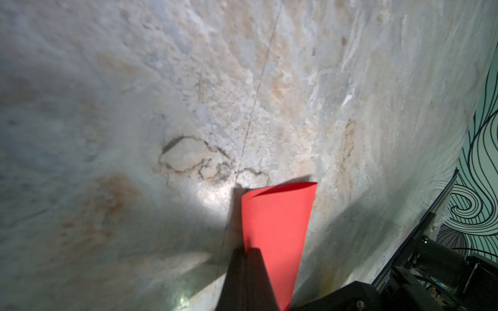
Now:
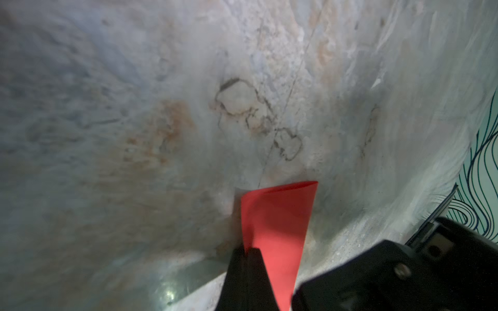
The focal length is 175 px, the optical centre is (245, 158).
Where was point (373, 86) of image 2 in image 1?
[344, 103]
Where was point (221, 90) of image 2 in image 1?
[164, 152]
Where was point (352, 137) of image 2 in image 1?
[327, 157]
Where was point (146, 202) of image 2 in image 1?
[96, 277]
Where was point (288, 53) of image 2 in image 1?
[237, 98]
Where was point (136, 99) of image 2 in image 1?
[65, 186]
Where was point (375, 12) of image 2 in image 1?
[334, 33]
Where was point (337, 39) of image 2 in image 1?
[293, 69]
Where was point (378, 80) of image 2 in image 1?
[349, 96]
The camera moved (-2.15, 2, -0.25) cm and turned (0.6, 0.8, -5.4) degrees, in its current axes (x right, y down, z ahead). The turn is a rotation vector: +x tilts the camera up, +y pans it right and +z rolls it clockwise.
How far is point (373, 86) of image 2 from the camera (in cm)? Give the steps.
Match in image 1: (344, 103)
Lens distortion: small
With the camera's turn undone = (344, 103) rotated by (-0.6, -0.8, 5.4) degrees = (345, 115)
Parallax in y = 115 - 86 = 29 px
Pixels from centre = 115 - 158 = -43 px
Depth = (focal length * move down - pixels from centre * move ahead) / parallax = (175 * 2 - (-43) * (-0.25)) / 29 = (350 - 10.75) / 29 = 339.25 / 29 = 11.7 cm
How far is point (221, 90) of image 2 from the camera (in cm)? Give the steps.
Match in image 1: (164, 152)
Lens distortion: small
With the camera's turn undone = (164, 152) rotated by (-0.6, -0.8, 5.4) degrees = (162, 146)
Parallax in x = 162 - 221 = -59 px
Pixels from centre = 162 - 245 = -83 px
Depth = (focal length * move right - pixels from centre * move ahead) / parallax = (175 * (-2.15) - (-83) * (-0.25)) / (-59) = (-376.25 - 20.75) / (-59) = -397 / (-59) = 6.7 cm
